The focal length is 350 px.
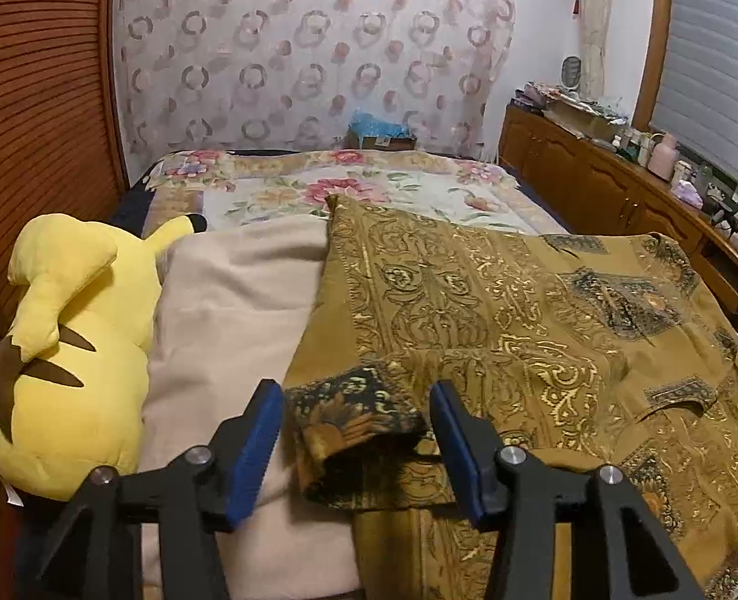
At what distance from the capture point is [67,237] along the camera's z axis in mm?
291

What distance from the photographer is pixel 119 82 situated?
1.229 meters

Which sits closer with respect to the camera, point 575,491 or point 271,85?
point 575,491

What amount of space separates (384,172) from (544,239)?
934 millimetres

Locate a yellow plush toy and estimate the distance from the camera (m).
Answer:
(63, 353), 0.255 m

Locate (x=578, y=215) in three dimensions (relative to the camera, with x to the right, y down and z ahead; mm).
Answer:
(1089, -436, 1530)

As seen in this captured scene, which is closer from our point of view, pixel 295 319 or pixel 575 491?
pixel 575 491

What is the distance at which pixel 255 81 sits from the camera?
1.507 metres

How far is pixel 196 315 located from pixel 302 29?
1860 millimetres

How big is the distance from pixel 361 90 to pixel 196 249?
72.84 inches

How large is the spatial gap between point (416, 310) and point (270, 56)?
1853 mm

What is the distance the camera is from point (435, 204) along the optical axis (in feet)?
3.404

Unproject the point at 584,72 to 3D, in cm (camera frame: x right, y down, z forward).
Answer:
(133.1, -138.3, 147.7)

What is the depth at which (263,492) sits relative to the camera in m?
0.128

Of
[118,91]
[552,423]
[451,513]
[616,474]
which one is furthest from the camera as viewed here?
[118,91]

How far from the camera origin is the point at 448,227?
0.930 feet

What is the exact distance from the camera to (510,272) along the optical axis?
0.880 feet

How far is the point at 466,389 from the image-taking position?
0.176 metres

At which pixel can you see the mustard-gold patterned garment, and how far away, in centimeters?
(559, 319), 25.1 centimeters

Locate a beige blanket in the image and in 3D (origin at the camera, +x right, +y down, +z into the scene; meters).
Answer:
(238, 308), at (-0.079, 0.005, 0.200)
